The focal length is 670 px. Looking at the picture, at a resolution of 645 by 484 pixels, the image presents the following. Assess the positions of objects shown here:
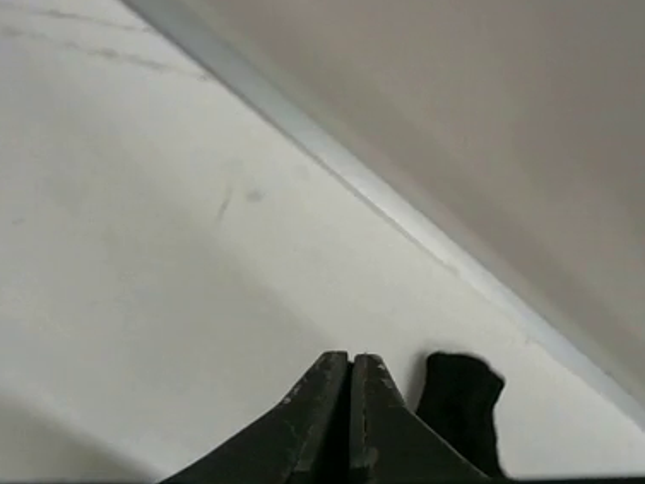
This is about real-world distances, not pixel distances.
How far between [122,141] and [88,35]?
0.190 ft

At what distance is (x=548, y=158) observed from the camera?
36.4 centimetres

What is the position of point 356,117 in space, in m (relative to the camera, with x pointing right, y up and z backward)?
(0.021, 0.074, -0.406)

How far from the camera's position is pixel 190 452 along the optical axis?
0.312 meters

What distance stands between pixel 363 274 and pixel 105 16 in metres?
0.196

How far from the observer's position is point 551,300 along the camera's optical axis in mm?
455

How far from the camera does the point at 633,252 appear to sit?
38.7cm

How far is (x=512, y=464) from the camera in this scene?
40.9cm

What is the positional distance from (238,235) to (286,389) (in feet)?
0.280

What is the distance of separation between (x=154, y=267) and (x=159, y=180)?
0.153ft

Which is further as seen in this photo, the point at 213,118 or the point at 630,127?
the point at 213,118

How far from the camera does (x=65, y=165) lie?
1.073ft

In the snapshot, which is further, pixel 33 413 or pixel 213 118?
pixel 213 118

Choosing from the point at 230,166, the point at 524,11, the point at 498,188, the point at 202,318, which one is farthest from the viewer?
the point at 498,188

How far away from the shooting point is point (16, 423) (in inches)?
11.06

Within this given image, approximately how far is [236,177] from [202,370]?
4.26 inches

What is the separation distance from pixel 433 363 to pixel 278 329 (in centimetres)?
10.3

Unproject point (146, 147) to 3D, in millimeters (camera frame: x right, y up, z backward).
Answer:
(-89, 47, -351)

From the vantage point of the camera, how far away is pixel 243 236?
1.190 ft

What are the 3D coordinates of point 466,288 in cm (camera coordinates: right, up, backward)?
(9.5, -3.1, -43.5)

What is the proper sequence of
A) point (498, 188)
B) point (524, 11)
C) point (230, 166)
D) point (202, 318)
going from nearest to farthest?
point (524, 11), point (202, 318), point (230, 166), point (498, 188)

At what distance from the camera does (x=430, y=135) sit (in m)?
0.392
